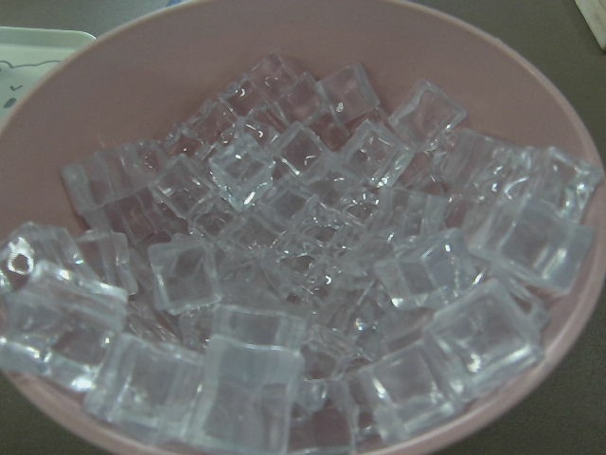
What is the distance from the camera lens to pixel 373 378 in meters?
0.115

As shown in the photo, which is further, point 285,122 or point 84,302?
point 285,122

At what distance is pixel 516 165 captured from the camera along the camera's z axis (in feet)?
0.540

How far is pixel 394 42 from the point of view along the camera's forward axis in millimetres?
211

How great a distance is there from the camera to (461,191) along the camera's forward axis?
0.615 feet

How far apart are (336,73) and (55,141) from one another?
131 millimetres

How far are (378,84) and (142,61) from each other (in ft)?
0.370

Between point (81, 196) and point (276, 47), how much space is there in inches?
4.50

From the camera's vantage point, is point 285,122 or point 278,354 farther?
point 285,122

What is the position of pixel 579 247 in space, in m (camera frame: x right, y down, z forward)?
(0.081, 0.005, 0.130)

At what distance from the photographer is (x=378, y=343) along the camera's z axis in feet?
0.484

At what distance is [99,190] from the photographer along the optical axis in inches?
7.22

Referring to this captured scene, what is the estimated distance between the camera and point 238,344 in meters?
0.108

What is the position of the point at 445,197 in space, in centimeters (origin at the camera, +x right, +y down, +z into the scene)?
(6.1, -1.4, 18.9)

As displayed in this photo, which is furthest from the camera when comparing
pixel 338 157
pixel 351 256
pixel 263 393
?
pixel 338 157

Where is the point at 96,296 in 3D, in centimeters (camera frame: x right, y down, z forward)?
(-5.4, 1.7, 11.5)

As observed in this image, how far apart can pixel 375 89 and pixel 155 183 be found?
0.387ft

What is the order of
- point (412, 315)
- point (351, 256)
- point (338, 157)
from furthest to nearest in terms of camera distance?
point (338, 157)
point (351, 256)
point (412, 315)

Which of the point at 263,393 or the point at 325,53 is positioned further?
the point at 325,53

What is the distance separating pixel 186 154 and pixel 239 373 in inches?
4.98

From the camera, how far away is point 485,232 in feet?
0.457

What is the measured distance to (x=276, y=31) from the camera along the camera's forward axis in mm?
212

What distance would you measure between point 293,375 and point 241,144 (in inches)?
4.62
